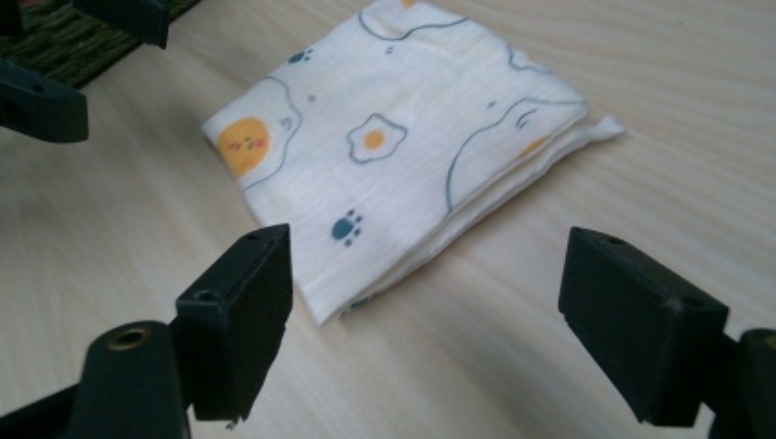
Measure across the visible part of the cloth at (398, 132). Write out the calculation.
Actual size ~ 14.8 cm
Edge pixels: (263, 223), (519, 52)
Apparent size = sqrt((519 - 263)**2 + (223 - 52)**2) = 308 px
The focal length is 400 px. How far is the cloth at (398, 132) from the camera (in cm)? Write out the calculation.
Depth = focal length * actual size / apparent size = 400 * 14.8 / 308 = 19.2 cm
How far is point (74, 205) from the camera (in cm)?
24.3
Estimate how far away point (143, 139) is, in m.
0.26
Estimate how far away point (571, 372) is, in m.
0.14
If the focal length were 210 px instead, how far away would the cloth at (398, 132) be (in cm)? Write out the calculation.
Depth = focal length * actual size / apparent size = 210 * 14.8 / 308 = 10.1 cm
